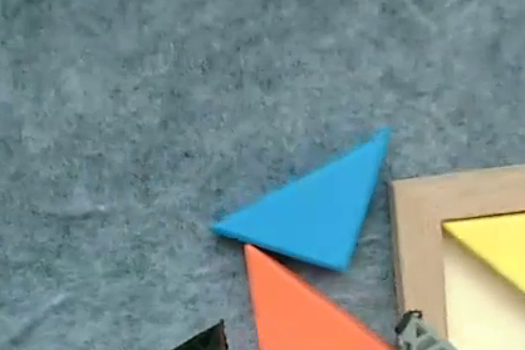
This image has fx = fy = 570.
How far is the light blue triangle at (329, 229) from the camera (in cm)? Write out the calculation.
Physical span ≈ 2.3 cm
Edge pixels: (300, 177), (348, 263)
Apparent span = √((348 − 300)² + (263 − 177)²) = 98 px
Distance = focal length × physical span / apparent span = 570 × 2.3 / 98 = 13.4 cm
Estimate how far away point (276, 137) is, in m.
0.138
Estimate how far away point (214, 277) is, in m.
0.147
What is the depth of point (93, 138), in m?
0.140
